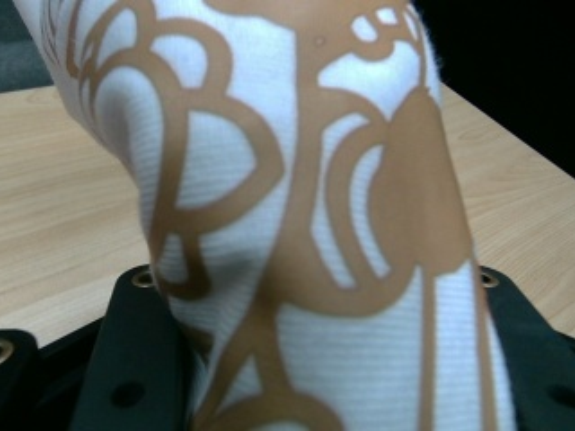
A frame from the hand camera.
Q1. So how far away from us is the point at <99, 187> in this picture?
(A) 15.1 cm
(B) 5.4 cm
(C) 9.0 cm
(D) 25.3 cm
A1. (D)

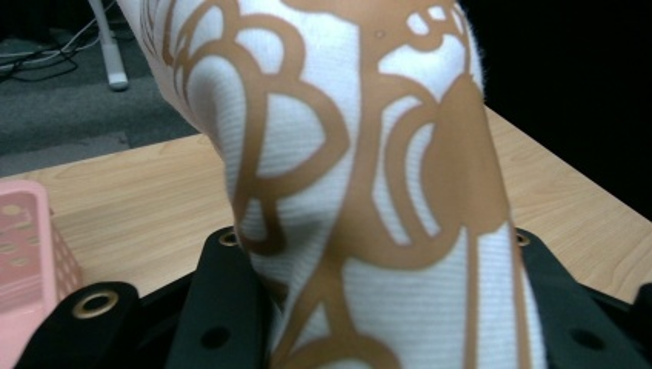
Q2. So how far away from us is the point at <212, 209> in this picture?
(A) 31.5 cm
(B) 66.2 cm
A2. (A)

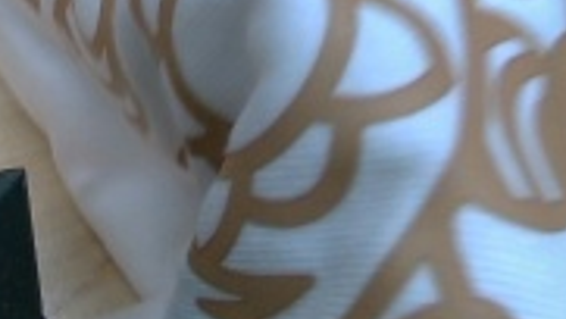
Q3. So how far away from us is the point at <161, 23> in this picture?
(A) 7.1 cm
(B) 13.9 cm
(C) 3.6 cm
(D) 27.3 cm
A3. (A)

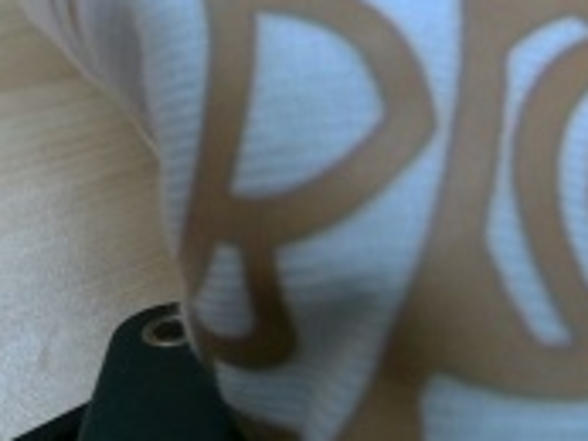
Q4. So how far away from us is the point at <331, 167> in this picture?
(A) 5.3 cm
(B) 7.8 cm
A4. (A)

